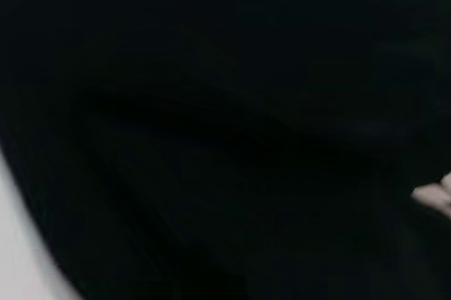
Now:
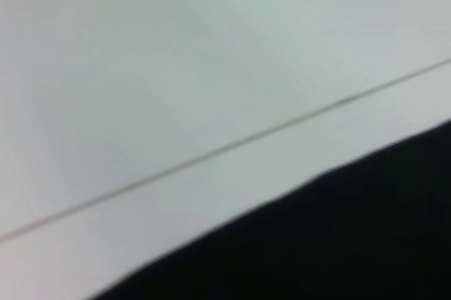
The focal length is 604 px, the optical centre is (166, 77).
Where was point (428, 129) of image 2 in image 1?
out of view
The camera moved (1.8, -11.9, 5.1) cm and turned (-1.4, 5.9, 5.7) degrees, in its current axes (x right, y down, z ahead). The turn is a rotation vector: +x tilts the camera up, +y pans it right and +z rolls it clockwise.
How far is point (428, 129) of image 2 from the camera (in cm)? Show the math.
Match in image 1: out of view, so can't triangulate
Depth by eye ≈ 48.3 cm
